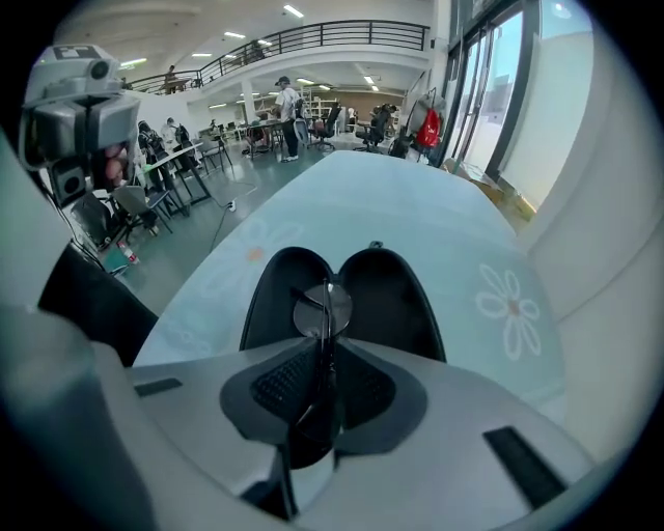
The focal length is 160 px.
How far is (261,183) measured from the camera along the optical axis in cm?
194.8

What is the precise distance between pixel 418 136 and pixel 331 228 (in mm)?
2973

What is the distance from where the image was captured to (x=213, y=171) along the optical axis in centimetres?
241.0

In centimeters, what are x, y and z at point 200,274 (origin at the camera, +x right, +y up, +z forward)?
(-17.4, -1.8, 17.5)

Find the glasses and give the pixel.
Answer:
(324,307)

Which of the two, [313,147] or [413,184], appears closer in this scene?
[413,184]

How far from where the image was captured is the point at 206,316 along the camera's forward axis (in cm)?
14.0

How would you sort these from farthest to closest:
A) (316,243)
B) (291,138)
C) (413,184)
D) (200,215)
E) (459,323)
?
(291,138) > (200,215) > (413,184) > (316,243) > (459,323)

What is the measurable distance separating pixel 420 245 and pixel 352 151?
0.544m

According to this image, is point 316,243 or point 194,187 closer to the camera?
point 316,243

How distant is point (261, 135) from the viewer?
275.8 cm

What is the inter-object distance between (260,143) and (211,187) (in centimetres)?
187.2

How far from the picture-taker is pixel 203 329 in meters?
0.131

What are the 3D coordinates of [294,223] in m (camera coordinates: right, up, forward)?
(-0.056, 0.059, 0.239)

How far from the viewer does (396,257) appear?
13.4 cm

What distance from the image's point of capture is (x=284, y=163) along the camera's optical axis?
247.7 centimetres

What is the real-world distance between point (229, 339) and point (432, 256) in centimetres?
26.6

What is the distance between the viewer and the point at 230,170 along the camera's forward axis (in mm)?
2372
